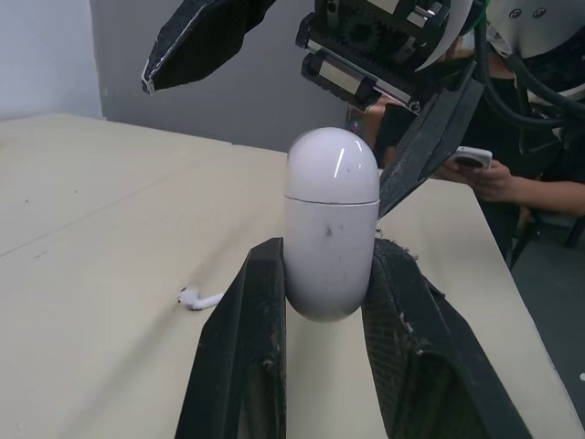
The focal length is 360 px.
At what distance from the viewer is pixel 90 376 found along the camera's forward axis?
18.4 centimetres

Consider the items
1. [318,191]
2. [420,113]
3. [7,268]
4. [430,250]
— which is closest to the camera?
[318,191]

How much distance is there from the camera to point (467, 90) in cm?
12.4

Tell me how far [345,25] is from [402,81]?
3.1cm

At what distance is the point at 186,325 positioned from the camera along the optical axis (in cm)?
22.4

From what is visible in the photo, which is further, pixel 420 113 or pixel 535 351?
pixel 535 351

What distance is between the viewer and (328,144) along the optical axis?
7.5 cm

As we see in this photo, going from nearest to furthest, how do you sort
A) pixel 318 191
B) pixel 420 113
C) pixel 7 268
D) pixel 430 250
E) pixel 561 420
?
pixel 318 191
pixel 420 113
pixel 561 420
pixel 7 268
pixel 430 250

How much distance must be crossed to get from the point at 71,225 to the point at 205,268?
14.4cm

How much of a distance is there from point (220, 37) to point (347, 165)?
0.07 metres

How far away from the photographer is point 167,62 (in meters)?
0.10

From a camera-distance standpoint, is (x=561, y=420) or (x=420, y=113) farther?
(x=561, y=420)

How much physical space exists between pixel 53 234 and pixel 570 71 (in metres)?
0.39

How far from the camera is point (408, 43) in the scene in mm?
129

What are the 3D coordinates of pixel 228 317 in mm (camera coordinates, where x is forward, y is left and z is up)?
(66, 12, -18)

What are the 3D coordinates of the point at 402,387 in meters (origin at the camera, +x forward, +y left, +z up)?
(0.062, -0.019, -0.030)

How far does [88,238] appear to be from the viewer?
1.003 feet

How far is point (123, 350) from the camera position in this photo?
0.659ft

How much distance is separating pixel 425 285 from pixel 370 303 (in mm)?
13

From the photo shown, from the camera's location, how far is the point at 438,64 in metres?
0.14

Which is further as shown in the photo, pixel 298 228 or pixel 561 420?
pixel 561 420

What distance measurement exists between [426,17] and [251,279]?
105 millimetres

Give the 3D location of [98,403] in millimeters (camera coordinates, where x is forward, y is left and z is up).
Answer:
(171, 96, -90)
